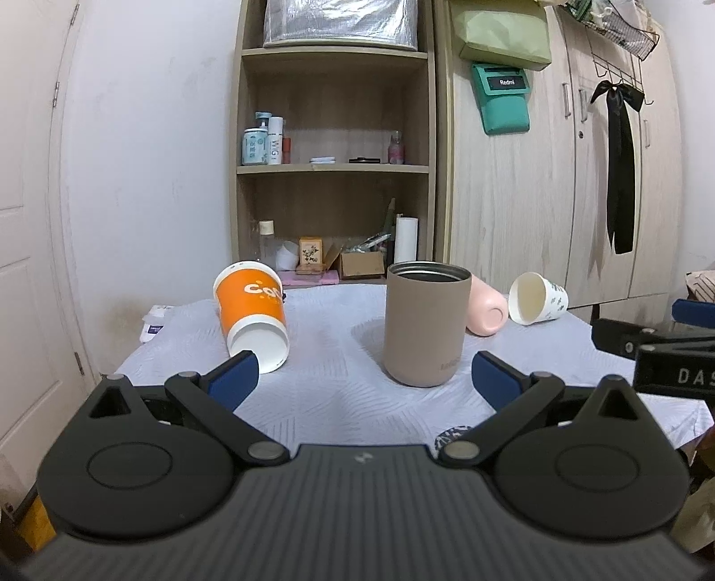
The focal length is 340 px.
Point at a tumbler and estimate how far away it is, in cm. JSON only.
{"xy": [424, 324], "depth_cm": 27.4}
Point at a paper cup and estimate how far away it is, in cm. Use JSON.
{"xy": [251, 309], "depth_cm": 31.1}
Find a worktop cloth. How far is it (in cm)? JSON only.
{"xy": [340, 393], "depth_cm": 28.4}
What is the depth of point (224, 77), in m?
0.967
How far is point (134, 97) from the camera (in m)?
0.915
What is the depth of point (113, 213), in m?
1.016
